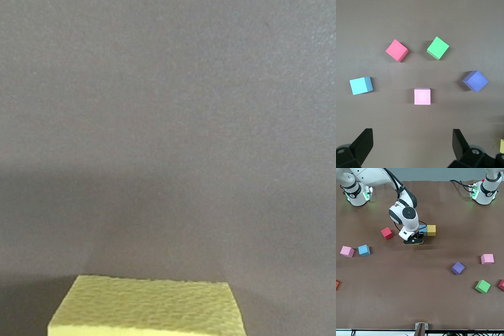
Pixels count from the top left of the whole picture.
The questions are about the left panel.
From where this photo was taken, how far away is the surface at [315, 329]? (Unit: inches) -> 7.3 in
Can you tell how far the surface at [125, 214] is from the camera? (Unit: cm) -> 18.4 cm
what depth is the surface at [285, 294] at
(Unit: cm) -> 18.5 cm
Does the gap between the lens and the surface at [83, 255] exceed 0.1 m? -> Yep
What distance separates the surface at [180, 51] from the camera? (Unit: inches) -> 7.1 in
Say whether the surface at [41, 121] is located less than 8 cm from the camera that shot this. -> Nope
